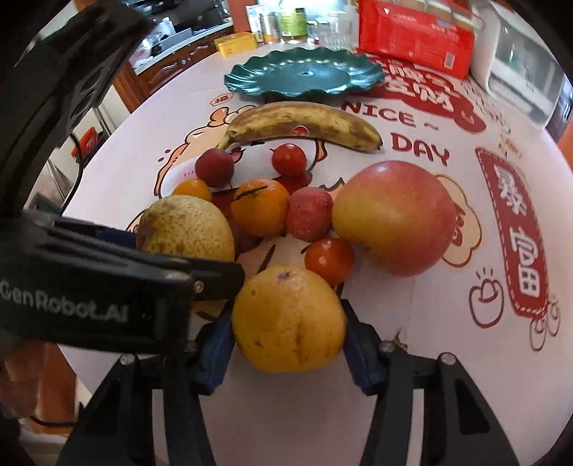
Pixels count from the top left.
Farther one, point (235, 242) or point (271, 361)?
Point (235, 242)
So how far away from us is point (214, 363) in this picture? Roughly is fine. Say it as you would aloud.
Seven centimetres
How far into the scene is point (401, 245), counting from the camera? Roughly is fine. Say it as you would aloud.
Nine centimetres
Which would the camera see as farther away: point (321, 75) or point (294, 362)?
Point (321, 75)
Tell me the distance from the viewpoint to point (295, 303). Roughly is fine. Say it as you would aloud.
Eight centimetres
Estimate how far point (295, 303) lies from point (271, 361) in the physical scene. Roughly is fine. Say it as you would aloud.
Three centimetres
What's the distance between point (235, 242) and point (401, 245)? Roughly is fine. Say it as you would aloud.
Eleven centimetres
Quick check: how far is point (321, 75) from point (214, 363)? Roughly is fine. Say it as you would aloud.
Thirty-six centimetres
